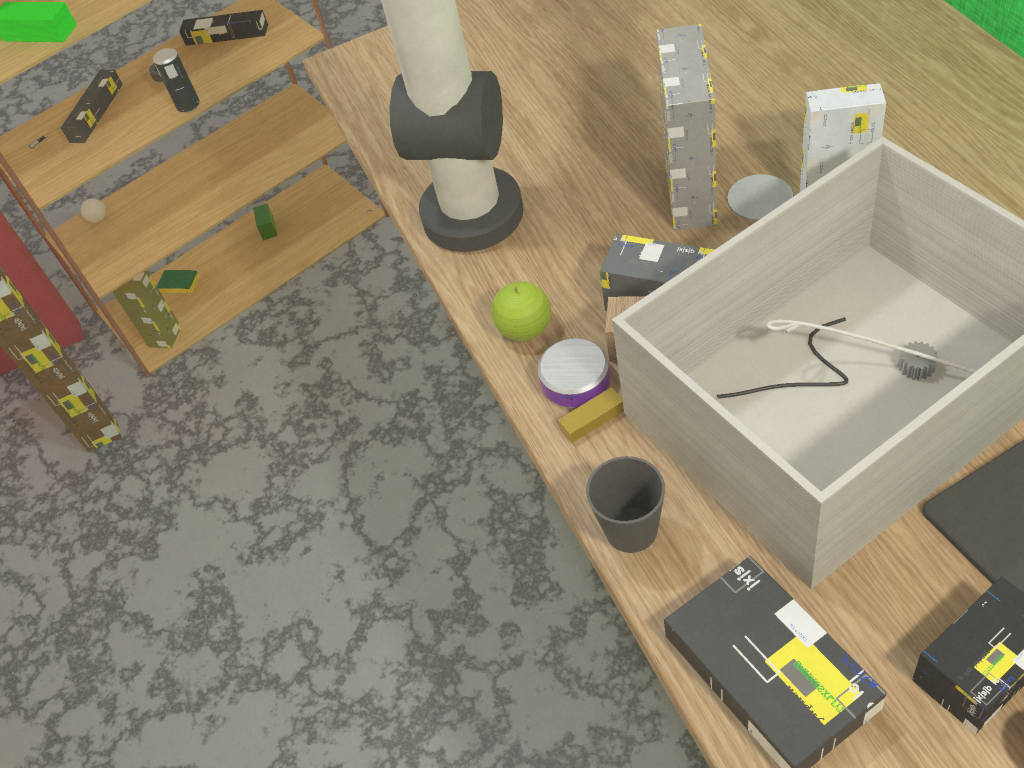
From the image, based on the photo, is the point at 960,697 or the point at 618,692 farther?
the point at 618,692

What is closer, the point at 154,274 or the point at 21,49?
the point at 21,49

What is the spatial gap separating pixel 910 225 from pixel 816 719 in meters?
0.61

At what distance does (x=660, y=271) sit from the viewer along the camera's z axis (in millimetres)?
1327

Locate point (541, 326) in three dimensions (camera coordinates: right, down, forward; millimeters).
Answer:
(36, -71, 1359)

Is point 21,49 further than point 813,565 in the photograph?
Yes

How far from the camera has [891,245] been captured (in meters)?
1.35

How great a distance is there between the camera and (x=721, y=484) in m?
1.17

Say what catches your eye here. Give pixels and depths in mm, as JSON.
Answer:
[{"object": "box", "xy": [839, 127], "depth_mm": 1340}]

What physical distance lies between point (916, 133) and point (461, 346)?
52.01 inches

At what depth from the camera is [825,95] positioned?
52.52 inches

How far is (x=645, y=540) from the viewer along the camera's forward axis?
1.17 m

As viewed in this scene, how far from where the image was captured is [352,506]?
94.02 inches

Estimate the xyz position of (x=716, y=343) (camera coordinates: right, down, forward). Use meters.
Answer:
(0.243, -0.048, 1.313)

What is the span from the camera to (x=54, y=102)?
3507 mm

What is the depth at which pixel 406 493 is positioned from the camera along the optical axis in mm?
2387

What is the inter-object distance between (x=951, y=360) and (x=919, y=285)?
0.12m

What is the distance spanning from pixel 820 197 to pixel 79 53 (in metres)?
3.12
